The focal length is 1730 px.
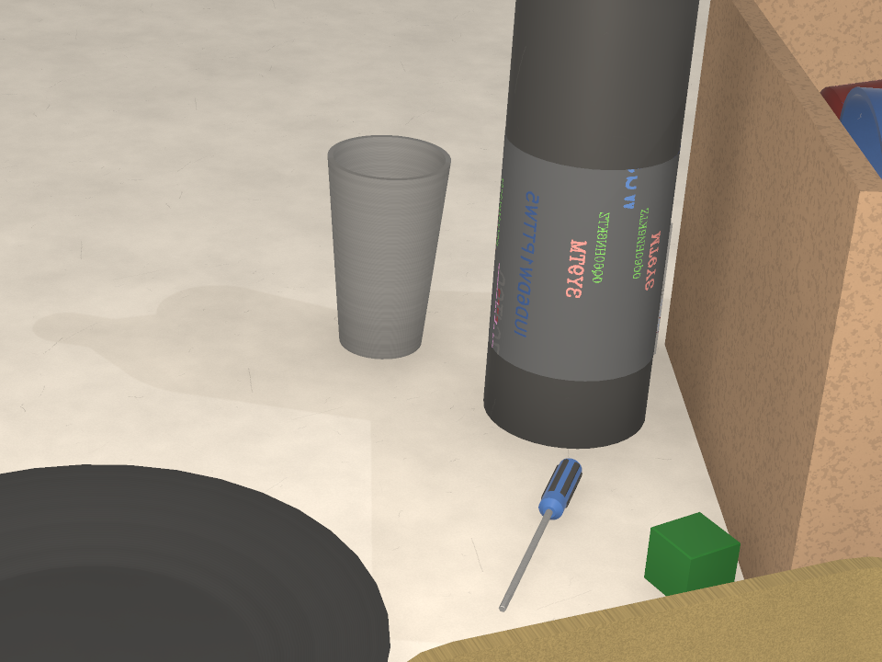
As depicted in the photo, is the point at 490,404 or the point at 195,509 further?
the point at 490,404

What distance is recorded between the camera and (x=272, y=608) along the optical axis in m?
0.74

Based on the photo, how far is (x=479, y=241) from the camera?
112.7 centimetres

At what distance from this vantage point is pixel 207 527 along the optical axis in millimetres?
786

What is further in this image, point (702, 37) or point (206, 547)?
point (702, 37)

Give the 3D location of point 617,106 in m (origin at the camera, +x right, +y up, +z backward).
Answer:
(0.083, 0.106, -0.812)

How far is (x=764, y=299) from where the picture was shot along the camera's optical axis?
30.68 inches

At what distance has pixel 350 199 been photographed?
0.93m

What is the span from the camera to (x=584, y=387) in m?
0.88

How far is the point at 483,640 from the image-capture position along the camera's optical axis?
24.24 inches

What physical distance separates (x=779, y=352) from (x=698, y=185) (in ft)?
0.66

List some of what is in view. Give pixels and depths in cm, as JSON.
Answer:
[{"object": "cube", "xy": [690, 555], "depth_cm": 76.2}, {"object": "cup", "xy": [385, 239], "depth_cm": 93.1}]

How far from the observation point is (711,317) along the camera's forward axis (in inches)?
34.93

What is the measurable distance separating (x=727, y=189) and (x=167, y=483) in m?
0.31

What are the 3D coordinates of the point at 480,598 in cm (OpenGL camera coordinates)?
(1.8, -12.0, -77.4)

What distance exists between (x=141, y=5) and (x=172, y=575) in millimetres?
891

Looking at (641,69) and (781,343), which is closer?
(781,343)

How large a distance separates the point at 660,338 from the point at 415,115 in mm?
391
